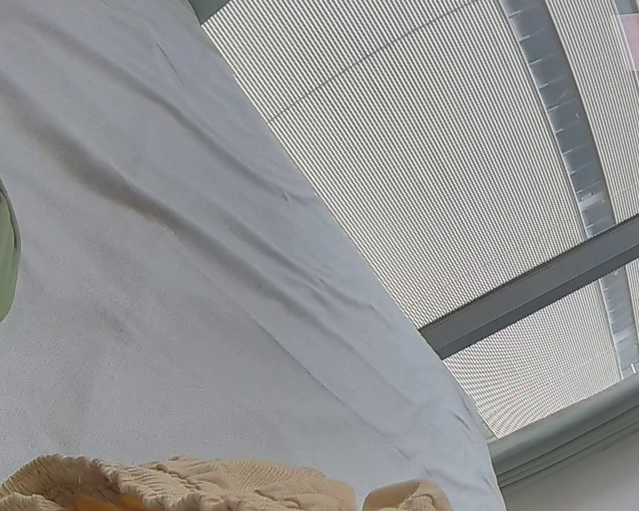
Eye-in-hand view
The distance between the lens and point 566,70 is 1.048 m.
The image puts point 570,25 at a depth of 0.985 m.
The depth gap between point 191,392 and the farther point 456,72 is 0.730 m.
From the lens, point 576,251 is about 1.309 m away.
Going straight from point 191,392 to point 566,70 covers 1.352 m.
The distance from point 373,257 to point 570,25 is 1.034 m.
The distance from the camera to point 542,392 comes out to 1.532 m.
